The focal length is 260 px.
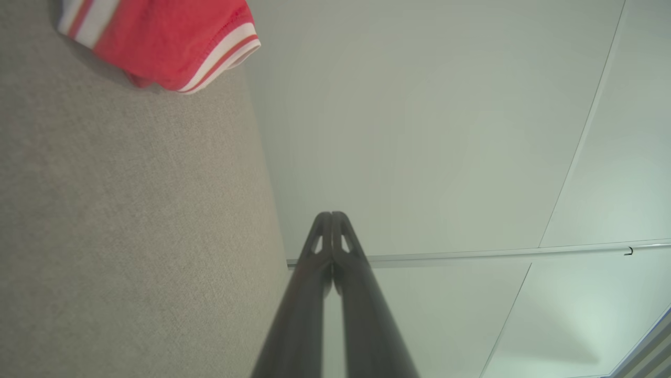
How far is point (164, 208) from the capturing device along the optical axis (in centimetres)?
19.0

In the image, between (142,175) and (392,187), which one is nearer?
(142,175)

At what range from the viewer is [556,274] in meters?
0.696

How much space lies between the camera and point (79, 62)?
5.08 inches

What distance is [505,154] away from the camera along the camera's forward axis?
0.581 meters

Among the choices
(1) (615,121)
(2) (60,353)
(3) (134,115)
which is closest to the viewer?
(2) (60,353)

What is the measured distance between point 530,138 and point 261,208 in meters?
0.593

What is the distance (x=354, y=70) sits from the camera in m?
0.538

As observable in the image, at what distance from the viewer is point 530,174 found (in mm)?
600

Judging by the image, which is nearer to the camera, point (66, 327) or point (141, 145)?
point (66, 327)

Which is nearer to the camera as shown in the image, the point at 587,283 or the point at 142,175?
the point at 142,175

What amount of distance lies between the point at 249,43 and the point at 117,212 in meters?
0.148

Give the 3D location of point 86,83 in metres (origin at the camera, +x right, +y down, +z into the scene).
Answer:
(-0.132, -0.053, 0.133)

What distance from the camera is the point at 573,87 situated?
1.677 feet

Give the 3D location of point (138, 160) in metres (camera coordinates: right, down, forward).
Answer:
(-0.127, -0.014, 0.167)

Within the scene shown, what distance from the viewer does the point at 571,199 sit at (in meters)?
0.610

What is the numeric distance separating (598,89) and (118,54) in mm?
778

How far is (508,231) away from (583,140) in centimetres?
26.9

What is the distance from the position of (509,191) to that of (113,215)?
2.390 ft

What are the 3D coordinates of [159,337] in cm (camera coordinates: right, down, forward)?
(-12.6, 11.3, 18.4)

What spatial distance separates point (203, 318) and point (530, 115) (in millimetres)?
683

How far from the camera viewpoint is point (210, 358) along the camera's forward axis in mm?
244

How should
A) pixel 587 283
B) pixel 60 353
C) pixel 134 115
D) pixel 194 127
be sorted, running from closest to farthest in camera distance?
pixel 60 353, pixel 134 115, pixel 194 127, pixel 587 283
